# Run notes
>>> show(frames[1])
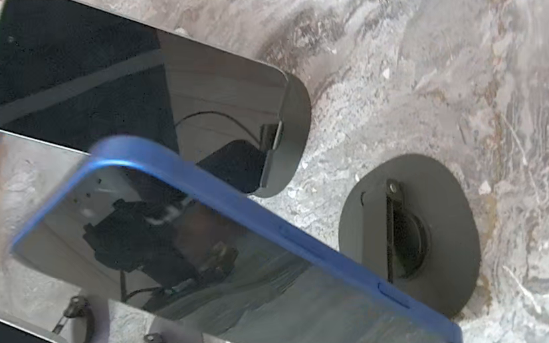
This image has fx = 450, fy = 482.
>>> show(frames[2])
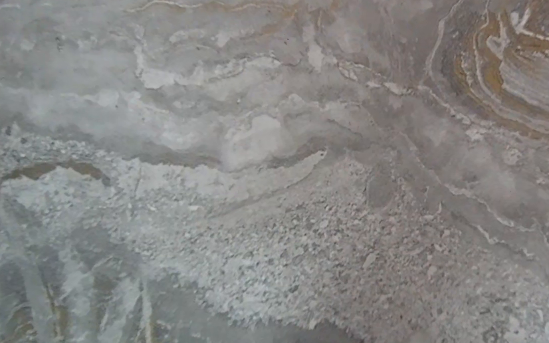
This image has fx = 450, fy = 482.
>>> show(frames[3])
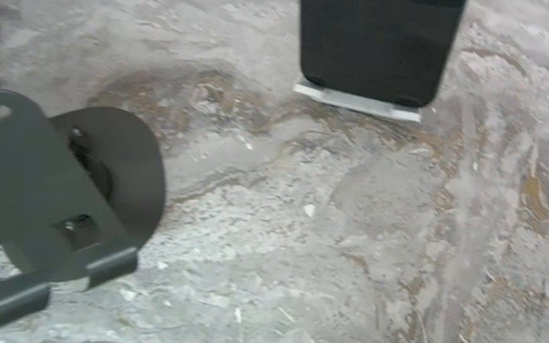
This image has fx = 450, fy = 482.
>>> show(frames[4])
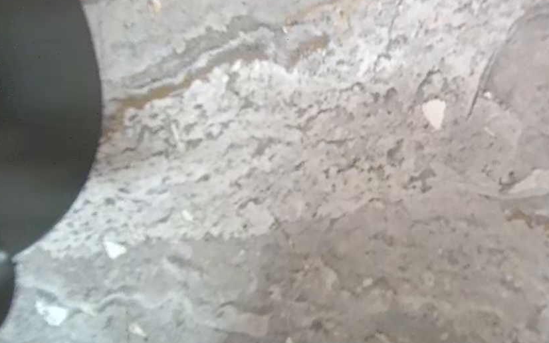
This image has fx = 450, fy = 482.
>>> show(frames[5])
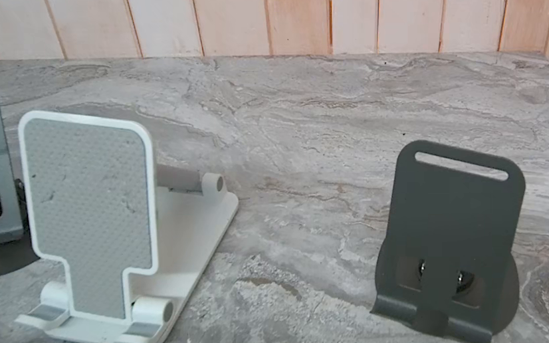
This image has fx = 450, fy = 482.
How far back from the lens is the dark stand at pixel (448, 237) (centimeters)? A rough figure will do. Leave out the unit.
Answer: 20
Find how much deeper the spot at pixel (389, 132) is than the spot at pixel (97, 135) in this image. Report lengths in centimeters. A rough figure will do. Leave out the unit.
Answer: 14
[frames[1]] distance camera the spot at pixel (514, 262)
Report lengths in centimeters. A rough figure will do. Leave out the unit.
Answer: 18
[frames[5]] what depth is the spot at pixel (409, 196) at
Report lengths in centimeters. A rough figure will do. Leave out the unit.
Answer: 20
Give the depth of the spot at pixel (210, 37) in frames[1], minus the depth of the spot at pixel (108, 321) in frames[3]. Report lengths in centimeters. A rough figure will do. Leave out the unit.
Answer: 16
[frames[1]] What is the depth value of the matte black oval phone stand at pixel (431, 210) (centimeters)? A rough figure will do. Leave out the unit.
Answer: 21
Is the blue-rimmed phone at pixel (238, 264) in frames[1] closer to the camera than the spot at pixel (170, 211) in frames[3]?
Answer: Yes.
